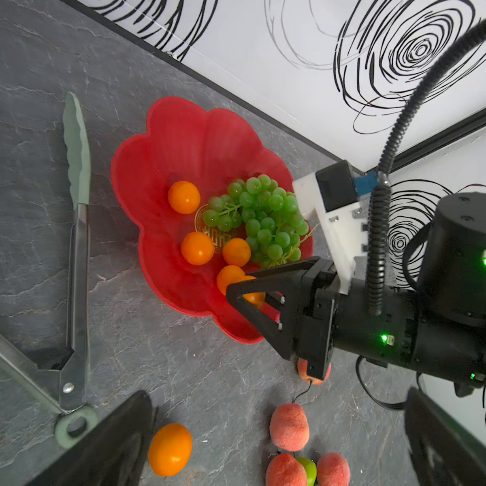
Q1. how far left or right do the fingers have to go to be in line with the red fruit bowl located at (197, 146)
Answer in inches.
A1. Left by 3.6 in

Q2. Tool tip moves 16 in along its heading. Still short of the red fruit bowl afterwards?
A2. No

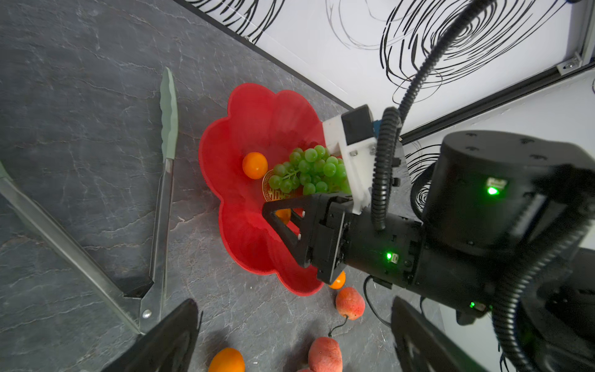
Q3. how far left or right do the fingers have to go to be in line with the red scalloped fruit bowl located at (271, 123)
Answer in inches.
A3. Left by 1.2 in

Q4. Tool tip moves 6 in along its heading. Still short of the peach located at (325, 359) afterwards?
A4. No

